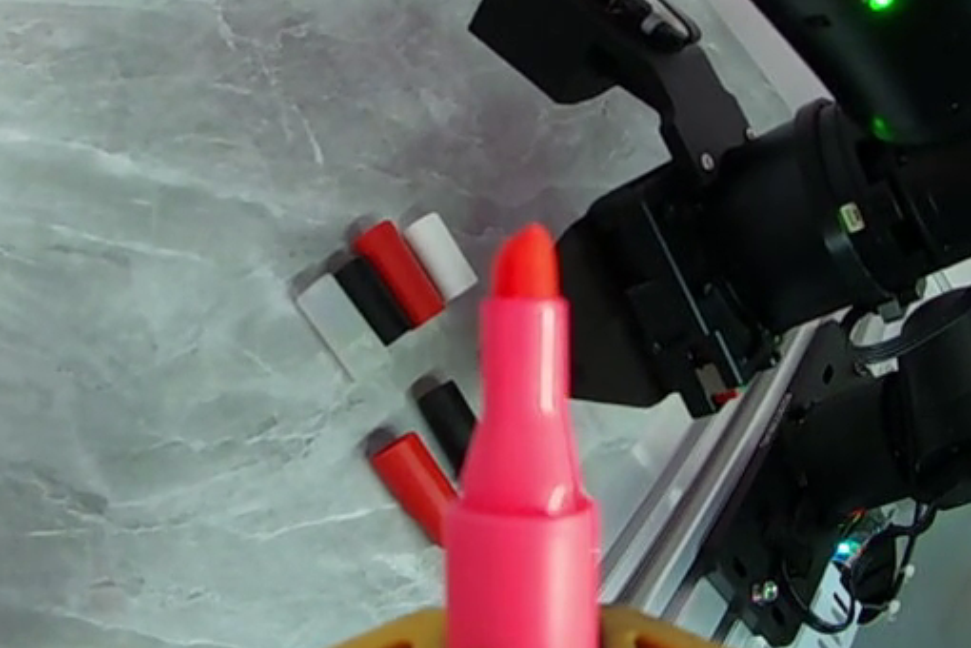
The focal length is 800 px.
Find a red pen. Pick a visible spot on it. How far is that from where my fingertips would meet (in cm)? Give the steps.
Where the fingertips would meet: pixel (550, 638), depth: about 9.0 cm
Red pen: pixel (524, 536), depth: about 6.3 cm
Forward = object depth - fingertip depth = 6.3 - 9.0 = -2.7 cm
Right of the fingertips: about -0.3 cm
Down from the fingertips: about -2.5 cm
Distance = sqrt(forward^2 + right^2 + down^2) = sqrt((-2.7)^2 + (-0.3)^2 + (-2.5)^2) = 3.7 cm
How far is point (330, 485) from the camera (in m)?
0.24
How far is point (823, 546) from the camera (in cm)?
35.8
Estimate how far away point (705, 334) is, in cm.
20.4
